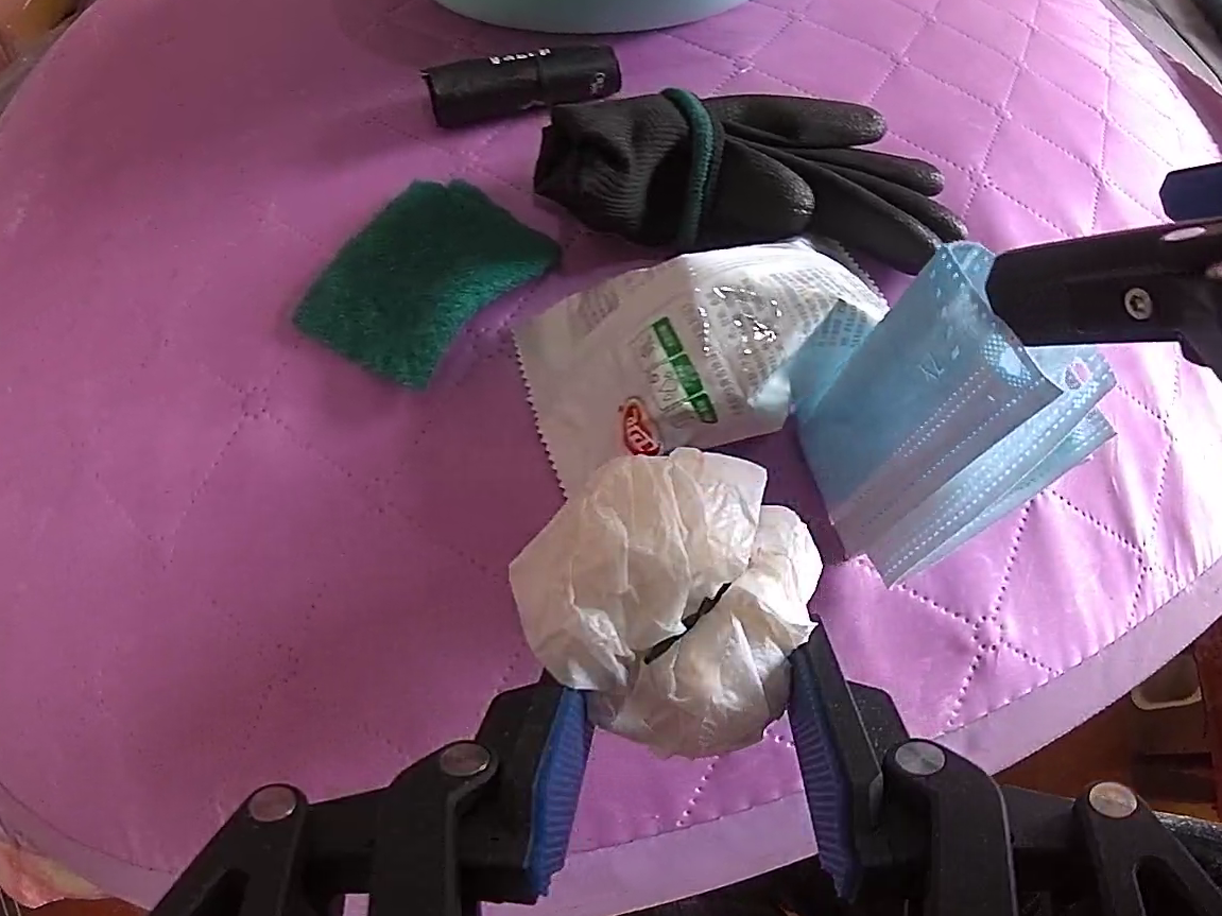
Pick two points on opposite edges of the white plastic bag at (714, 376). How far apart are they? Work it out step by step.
Physical size: about 5.1 cm
Endpoints: (677, 257), (735, 441)
Size in the image = sqrt((735 - 677)^2 + (441 - 257)^2) = 193 px
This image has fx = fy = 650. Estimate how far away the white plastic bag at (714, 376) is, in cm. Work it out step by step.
Depth = focal length * physical size / size in the image = 650 * 5.1 / 193 = 17.2 cm
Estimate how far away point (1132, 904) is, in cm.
4.5
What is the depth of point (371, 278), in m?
0.192
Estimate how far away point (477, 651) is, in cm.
17.0
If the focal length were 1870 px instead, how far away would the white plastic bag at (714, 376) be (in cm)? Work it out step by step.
Depth = focal length * physical size / size in the image = 1870 * 5.1 / 193 = 49.4 cm
